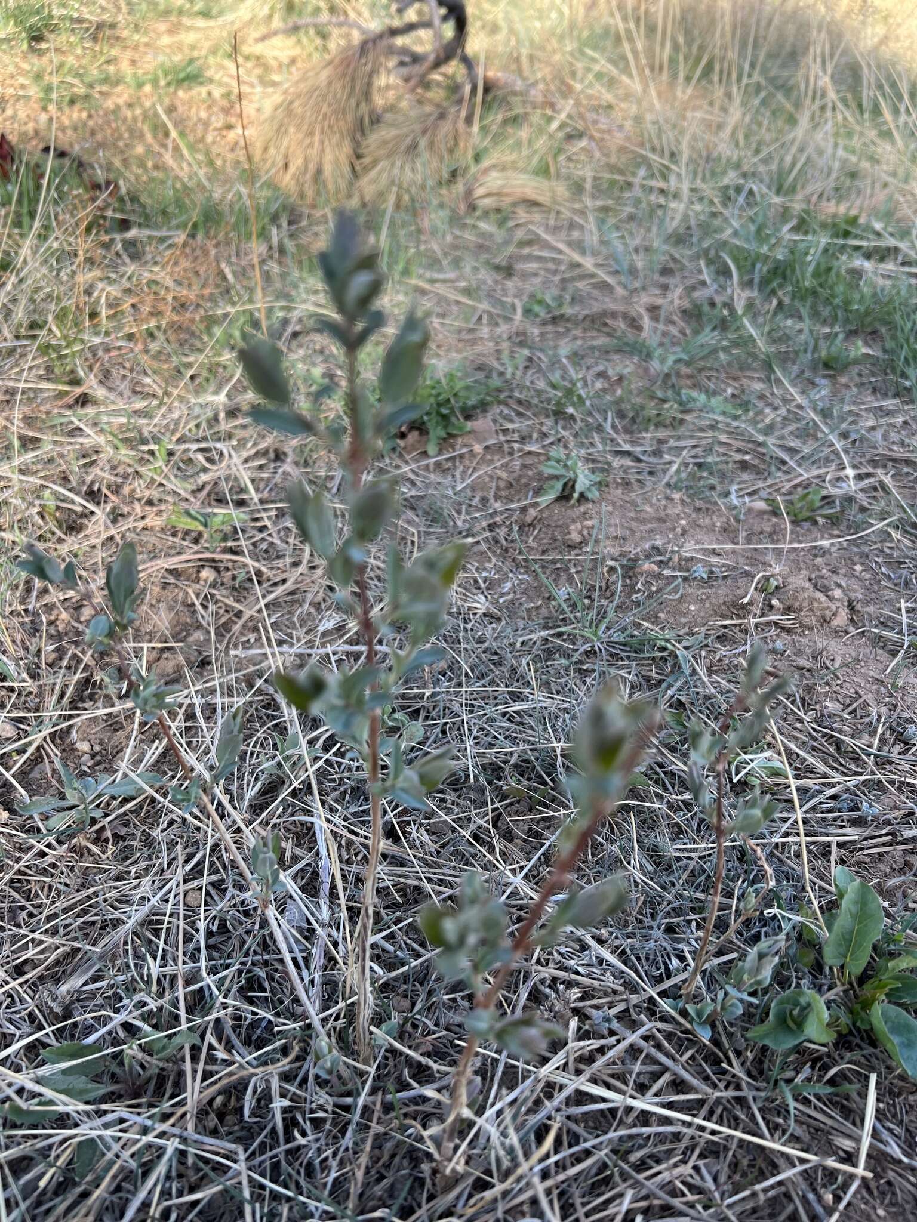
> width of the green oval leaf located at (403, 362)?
0.01 m.
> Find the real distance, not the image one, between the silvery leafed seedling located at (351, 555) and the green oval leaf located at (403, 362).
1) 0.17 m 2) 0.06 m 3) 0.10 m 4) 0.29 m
2) 0.06 m
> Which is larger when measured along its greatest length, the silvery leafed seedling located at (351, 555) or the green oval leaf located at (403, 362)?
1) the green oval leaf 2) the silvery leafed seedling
2) the silvery leafed seedling
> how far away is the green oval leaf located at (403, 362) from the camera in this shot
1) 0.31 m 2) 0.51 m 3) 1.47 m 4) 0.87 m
1) 0.31 m
